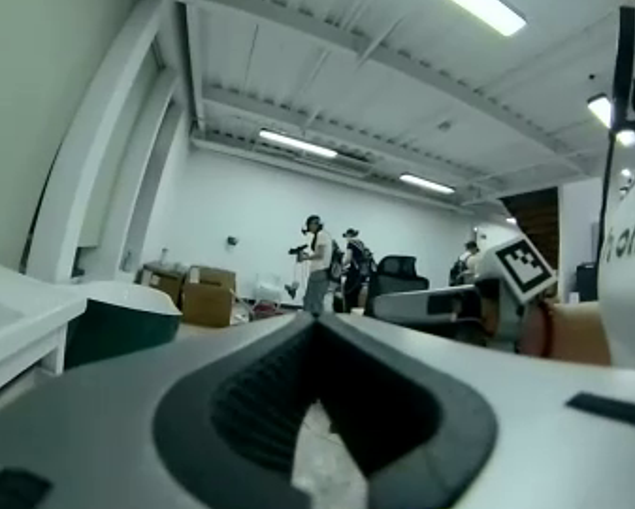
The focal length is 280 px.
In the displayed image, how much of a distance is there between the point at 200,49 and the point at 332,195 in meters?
3.120

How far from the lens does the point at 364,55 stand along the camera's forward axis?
1820mm

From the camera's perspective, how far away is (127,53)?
1.279 meters

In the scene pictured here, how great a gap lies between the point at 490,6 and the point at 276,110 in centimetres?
276.1

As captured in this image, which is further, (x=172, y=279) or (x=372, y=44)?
(x=172, y=279)

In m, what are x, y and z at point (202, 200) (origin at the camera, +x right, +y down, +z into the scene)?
(-1.805, -0.783, 4.214)

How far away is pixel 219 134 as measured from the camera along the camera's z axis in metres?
4.042

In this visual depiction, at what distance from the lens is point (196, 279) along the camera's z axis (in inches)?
122.79

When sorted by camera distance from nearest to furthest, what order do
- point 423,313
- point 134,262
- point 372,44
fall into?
point 423,313, point 372,44, point 134,262

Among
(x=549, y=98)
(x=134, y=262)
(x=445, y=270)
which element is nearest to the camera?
(x=549, y=98)

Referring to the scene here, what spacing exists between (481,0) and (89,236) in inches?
125.16

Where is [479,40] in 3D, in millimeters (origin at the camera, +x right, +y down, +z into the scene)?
(1330, -1624, 1638)

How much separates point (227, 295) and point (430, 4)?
334.1cm

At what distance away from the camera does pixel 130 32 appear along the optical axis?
49.63 inches

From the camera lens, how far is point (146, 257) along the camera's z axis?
10.358 feet

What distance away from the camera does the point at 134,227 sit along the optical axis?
9.478 ft

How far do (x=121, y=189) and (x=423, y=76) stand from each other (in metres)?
2.873

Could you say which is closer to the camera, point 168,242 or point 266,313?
point 266,313

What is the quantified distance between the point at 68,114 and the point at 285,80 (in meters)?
2.202

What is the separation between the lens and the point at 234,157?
4309mm

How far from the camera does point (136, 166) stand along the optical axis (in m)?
2.204

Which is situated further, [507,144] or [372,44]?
[507,144]

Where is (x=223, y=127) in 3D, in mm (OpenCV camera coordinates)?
(-1470, -1891, 3901)
